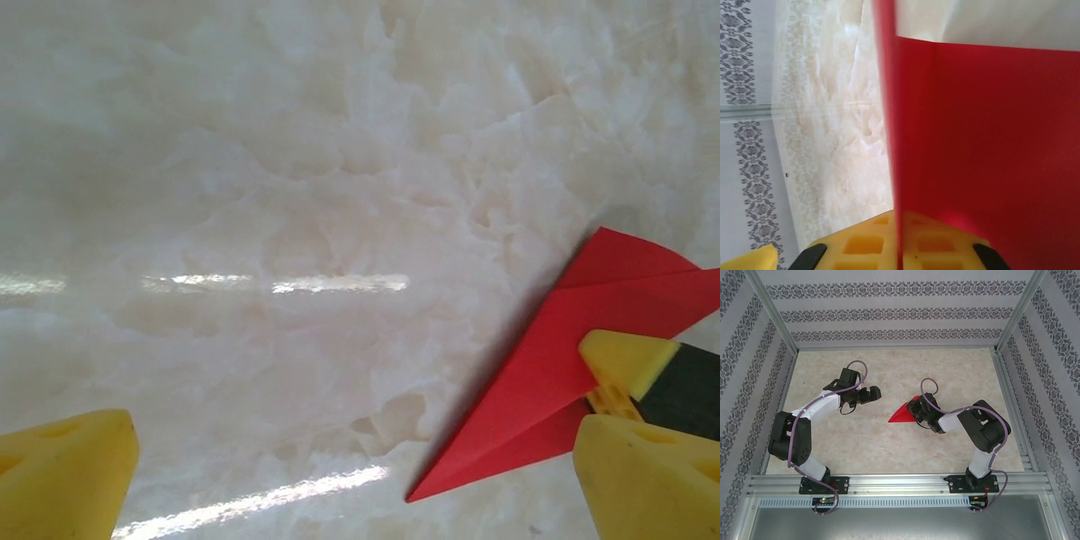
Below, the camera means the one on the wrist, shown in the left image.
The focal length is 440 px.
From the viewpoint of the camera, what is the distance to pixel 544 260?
0.247 meters

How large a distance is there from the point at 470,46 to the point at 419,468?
20.6 centimetres

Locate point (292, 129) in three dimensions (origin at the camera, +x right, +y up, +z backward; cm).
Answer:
(-2.4, 5.7, -17.3)

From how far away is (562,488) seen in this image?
26.6 centimetres

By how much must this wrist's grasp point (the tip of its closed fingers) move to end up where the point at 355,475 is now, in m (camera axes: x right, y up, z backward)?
(0.001, -0.056, -0.103)

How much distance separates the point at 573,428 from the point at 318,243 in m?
0.189

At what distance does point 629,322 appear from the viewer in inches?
8.90

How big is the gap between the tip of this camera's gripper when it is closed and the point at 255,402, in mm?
90

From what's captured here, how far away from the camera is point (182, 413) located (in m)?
0.161

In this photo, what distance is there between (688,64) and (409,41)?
0.242m

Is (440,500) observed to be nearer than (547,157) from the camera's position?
Yes

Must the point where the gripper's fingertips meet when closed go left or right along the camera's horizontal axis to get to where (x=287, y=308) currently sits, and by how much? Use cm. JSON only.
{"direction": "left", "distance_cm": 2.7}

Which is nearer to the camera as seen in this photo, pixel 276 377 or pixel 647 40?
pixel 276 377

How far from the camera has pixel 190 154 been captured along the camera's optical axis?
15.6 centimetres

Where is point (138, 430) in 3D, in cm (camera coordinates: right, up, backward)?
(-7.5, -5.5, -15.4)

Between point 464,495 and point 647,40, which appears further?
point 647,40

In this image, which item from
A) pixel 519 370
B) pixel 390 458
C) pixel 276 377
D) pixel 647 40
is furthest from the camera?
pixel 647 40

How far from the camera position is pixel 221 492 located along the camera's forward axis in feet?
0.555

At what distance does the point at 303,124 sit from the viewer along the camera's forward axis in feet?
0.576

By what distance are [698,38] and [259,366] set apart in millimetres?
374

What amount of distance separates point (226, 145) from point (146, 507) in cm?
13.4

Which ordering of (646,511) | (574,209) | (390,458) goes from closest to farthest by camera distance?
(646,511), (390,458), (574,209)

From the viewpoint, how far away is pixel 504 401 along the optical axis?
22.1 centimetres

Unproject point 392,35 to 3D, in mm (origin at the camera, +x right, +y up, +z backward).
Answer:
(18, 104, -192)

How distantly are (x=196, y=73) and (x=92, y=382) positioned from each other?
11.2 centimetres

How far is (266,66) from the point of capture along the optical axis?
16.7 centimetres

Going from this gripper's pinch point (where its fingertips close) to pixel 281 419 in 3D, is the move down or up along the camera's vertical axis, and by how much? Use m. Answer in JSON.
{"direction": "down", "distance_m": 0.025}
